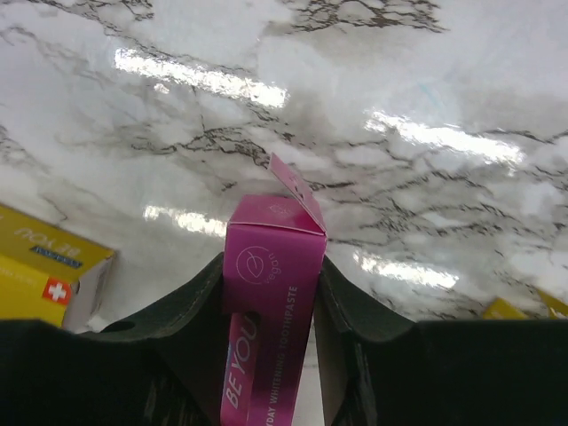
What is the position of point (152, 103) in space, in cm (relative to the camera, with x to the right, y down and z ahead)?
(-6.0, -5.0, 15.6)

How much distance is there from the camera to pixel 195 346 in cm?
7.9

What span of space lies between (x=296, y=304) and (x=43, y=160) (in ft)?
0.460

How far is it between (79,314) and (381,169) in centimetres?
15.1

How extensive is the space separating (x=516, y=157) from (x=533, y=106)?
0.074ft

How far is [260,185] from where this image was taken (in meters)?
0.163

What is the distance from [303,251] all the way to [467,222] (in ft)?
0.314

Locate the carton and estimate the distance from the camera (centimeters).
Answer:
[271, 301], 11.7 centimeters

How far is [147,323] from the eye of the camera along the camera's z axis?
0.076m

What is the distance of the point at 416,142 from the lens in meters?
0.156

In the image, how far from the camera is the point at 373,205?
16.3cm

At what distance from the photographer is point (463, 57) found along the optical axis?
14.7 cm

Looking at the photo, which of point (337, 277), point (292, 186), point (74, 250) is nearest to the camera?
point (337, 277)

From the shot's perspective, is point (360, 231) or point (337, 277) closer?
point (337, 277)

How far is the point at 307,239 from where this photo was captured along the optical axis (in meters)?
0.111

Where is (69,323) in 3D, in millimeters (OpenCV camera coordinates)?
(-93, 47, 148)

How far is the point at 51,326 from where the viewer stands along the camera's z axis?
0.123 feet
